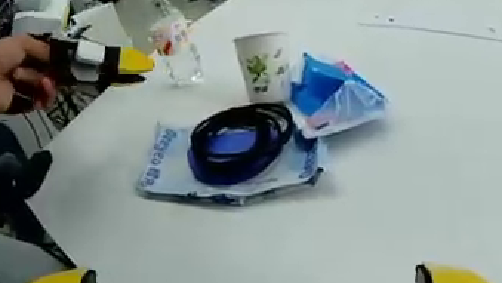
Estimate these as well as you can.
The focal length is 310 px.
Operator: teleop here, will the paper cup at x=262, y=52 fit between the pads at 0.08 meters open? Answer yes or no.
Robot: Yes
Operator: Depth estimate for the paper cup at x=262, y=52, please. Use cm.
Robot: Roughly 33.9 centimeters from the viewpoint.
